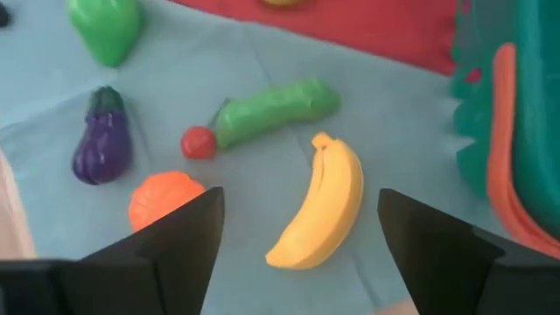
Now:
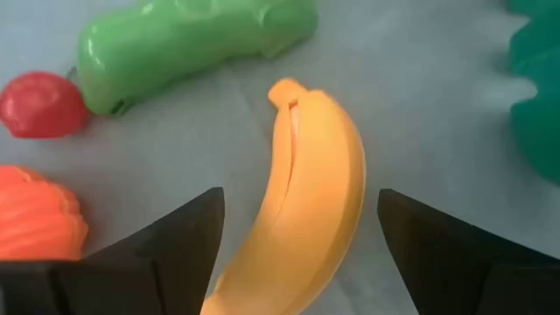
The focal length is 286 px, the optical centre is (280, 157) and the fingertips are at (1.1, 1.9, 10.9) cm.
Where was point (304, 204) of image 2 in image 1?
[328, 198]
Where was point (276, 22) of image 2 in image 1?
[317, 105]
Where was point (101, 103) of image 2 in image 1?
[225, 143]
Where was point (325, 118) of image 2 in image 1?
[341, 155]
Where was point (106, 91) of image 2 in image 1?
[229, 137]
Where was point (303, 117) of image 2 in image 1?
[329, 154]
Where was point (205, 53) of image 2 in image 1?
[279, 120]
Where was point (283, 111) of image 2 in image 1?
[319, 151]
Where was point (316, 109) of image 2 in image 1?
[336, 150]
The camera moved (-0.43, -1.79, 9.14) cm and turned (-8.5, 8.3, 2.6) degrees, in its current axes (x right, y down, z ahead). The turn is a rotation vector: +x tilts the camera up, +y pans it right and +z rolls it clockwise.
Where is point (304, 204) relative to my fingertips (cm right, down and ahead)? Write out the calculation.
Match in image 1: (328, 198)
Lens distortion: small
Corrected for the turn = (328, 198) rotated by (8.5, -8.3, -2.6) degrees = (287, 154)
Parallax in y = 154 - 204 = -50 px
Pixels from centre = 154 - 157 = -3 px
Depth = (focal length * move down - pixels from centre * move ahead) / parallax = (286 * (-1.79) - (-3) * 9.14) / (-50) = (-511.94 - (-27.42)) / (-50) = -484.52 / (-50) = 9.7 cm
Right of the camera = (x - centre x) * depth / focal length = (304 - 280) * 9.7 / 286 = 0.8 cm
Down from the camera = (y - centre y) * depth / focal length = (204 - 157) * 9.7 / 286 = 1.6 cm
From the fingertips = (right, down, depth) - fingertips = (0.8, 1.6, 9.7) - (1.1, 1.9, 10.9) = (-0.3, -0.3, -1.2) cm
If I closed now, would that point be between the fingertips? yes
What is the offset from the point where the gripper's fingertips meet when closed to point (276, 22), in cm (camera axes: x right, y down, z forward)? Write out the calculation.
Match in image 1: (317, 105)
Lens distortion: small
Corrected for the turn = (317, 105) rotated by (8.5, -8.3, -2.6) degrees = (272, 59)
Parallax in y = 59 - 22 = 37 px
Pixels from centre = 59 - 157 = -98 px
Depth = (focal length * move down - pixels from centre * move ahead) / parallax = (286 * (-1.79) - (-98) * 9.14) / 37 = (-511.94 - (-895.72)) / 37 = 383.78 / 37 = 10.4 cm
Right of the camera = (x - centre x) * depth / focal length = (276 - 280) * 10.4 / 286 = -0.1 cm
Down from the camera = (y - centre y) * depth / focal length = (22 - 157) * 10.4 / 286 = -4.9 cm
From the fingertips = (right, down, depth) - fingertips = (-0.1, -4.9, 10.4) - (1.1, 1.9, 10.9) = (-1.2, -6.8, -0.5) cm
If I closed now, would that point be between the fingertips? no
